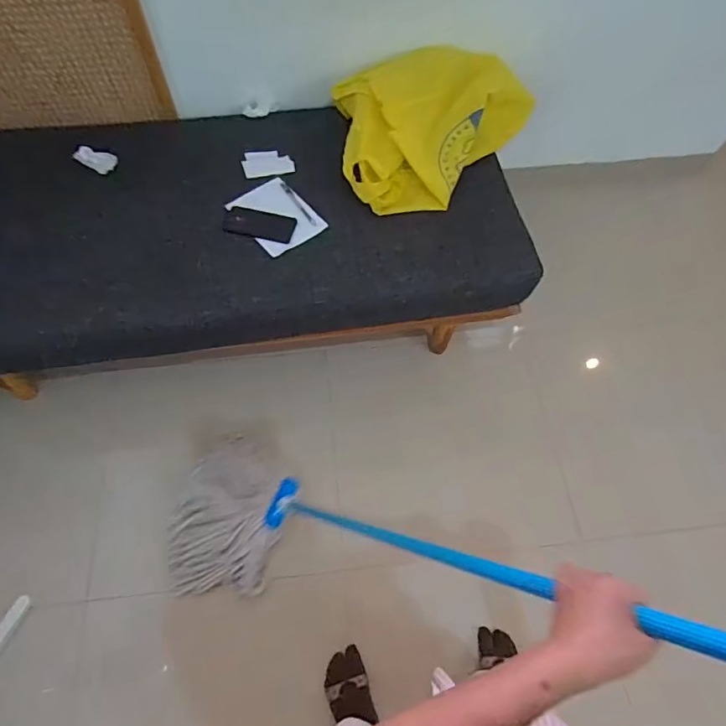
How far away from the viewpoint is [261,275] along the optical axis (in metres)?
1.144

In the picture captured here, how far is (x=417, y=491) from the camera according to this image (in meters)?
1.328

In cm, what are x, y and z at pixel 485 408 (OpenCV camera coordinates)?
(36.8, 13.7, 145.3)

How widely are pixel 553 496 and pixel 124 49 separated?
5.331 ft

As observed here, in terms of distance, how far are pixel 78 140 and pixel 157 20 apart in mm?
357

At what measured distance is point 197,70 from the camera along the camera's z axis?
1.258 meters

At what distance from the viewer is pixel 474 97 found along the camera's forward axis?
1.176 meters

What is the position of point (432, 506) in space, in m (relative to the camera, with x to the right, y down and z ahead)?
(0.187, 0.389, 1.312)

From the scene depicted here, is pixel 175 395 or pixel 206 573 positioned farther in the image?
pixel 175 395

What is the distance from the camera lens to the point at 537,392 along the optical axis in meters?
1.441

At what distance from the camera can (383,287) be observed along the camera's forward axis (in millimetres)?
1119

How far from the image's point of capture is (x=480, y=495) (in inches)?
50.98

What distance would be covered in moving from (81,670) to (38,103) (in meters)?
1.428

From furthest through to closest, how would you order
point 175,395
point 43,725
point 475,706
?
point 175,395
point 43,725
point 475,706

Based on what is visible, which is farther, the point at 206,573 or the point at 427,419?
the point at 427,419

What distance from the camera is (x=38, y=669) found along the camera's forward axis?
1.126 meters

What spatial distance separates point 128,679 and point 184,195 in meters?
1.206

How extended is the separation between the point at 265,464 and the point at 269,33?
1.152m

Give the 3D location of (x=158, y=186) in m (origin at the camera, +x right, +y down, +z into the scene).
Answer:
(-0.522, -0.449, 1.234)

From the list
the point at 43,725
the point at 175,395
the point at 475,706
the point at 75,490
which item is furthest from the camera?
the point at 175,395

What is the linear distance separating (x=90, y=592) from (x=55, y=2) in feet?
4.636

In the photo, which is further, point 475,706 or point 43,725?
point 43,725

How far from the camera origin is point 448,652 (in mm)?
1089
